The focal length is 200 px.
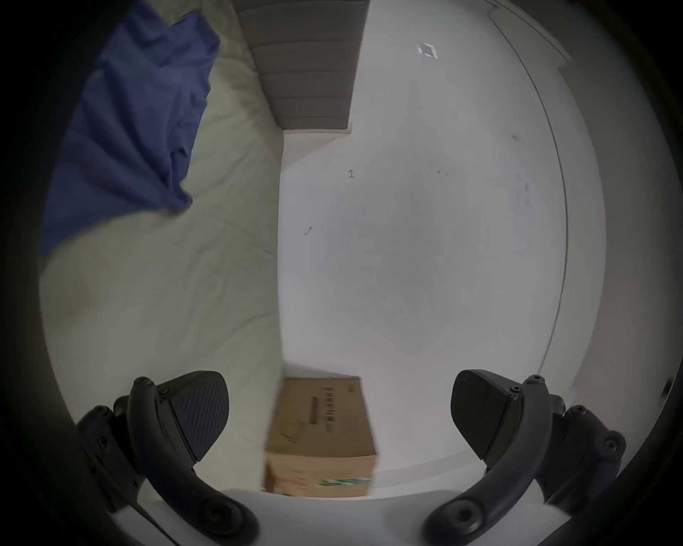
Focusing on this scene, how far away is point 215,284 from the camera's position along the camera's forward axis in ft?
1.417

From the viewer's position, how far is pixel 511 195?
108.7 cm

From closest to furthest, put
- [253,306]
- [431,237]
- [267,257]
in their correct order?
[253,306]
[267,257]
[431,237]

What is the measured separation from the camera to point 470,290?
3.852 feet

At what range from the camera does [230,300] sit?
0.512 m

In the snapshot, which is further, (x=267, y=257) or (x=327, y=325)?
(x=327, y=325)

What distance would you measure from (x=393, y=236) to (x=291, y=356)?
0.959m

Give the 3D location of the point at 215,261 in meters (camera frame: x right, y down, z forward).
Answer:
(-0.309, -0.029, 0.432)

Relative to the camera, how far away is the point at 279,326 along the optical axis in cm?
106.1

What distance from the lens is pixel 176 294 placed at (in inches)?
11.42

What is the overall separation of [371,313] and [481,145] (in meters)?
1.420

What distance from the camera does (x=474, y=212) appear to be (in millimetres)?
1095

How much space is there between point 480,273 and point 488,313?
0.331m

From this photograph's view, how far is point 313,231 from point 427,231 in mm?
655

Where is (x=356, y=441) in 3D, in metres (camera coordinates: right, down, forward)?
(0.067, 0.751, 0.699)

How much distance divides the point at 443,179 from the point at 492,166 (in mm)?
488

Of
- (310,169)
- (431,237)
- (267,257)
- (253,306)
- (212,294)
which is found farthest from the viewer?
(431,237)

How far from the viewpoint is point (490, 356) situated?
1.279 m

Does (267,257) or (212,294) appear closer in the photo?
(212,294)

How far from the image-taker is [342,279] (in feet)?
3.669

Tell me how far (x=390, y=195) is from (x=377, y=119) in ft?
1.634

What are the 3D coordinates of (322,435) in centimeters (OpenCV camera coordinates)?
(-9.1, 74.9, 73.3)

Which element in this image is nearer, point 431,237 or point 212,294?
point 212,294
